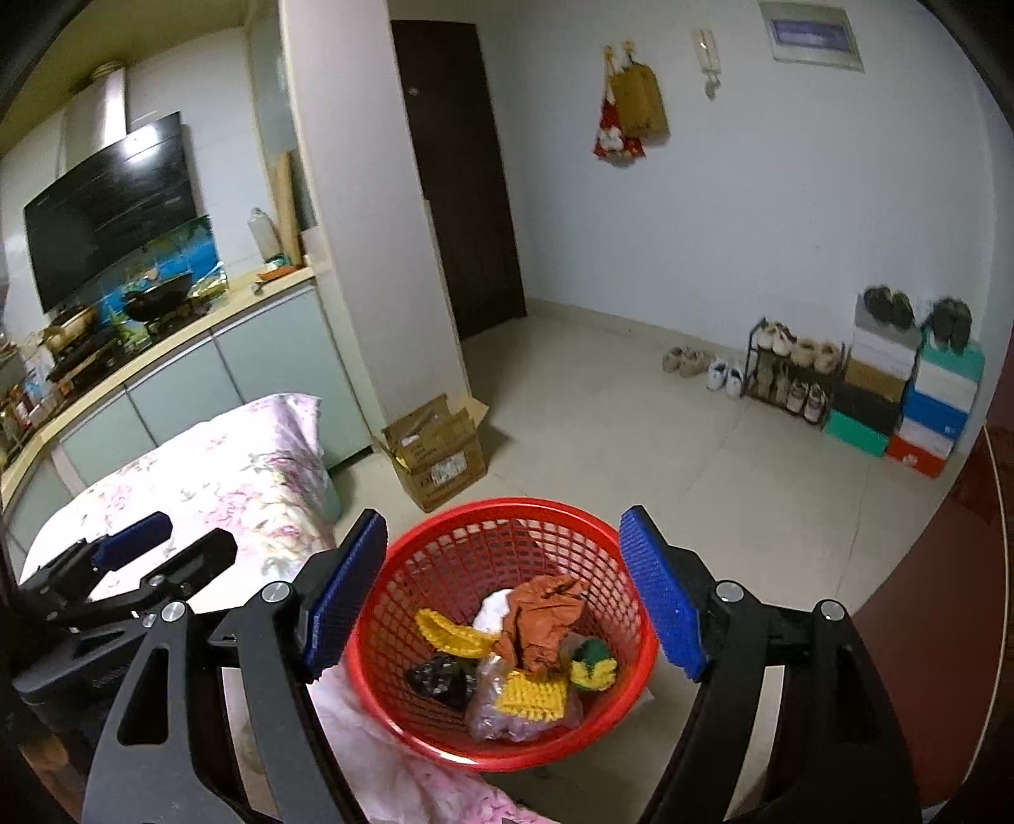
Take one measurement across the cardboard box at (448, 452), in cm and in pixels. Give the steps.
Real size ≈ 29.9 cm
Edges: (420, 407), (469, 485)
Size in the image = sqrt((469 - 420)^2 + (485 - 407)^2) = 92 px
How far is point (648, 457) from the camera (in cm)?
124.7
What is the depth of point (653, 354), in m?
1.82
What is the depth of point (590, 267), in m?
2.02
